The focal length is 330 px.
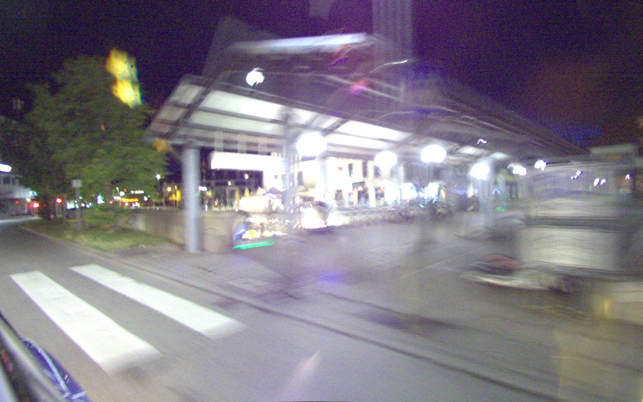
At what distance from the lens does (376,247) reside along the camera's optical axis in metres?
8.69

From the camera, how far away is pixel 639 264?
3448mm

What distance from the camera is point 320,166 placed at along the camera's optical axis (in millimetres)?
45403

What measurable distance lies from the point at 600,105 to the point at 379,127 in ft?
36.9

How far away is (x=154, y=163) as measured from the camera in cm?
1295

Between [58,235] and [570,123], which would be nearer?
[570,123]

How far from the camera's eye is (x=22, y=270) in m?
7.06

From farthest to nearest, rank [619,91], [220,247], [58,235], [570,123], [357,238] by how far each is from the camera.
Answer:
1. [58,235]
2. [357,238]
3. [220,247]
4. [570,123]
5. [619,91]

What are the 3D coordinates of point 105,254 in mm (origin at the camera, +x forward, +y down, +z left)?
(8867, 1409, 5602)

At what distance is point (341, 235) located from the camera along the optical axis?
37.0ft

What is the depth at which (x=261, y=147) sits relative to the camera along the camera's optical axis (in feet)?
39.4

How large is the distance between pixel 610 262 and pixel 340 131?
10871 mm

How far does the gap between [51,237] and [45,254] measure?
5.16m

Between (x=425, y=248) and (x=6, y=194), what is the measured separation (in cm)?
6892

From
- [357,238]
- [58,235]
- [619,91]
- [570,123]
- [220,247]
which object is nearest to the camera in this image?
[619,91]

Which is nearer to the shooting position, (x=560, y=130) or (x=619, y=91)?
(x=619, y=91)

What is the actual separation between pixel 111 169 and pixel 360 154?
11.1m

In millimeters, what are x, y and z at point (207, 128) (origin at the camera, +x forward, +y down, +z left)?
(10974, -2280, 3576)

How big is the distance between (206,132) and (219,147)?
87cm

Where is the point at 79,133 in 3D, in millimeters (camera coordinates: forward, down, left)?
(13790, -2671, 9780)

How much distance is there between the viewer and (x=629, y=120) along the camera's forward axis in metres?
41.4

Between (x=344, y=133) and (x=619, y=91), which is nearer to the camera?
(x=619, y=91)

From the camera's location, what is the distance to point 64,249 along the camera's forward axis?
9876mm
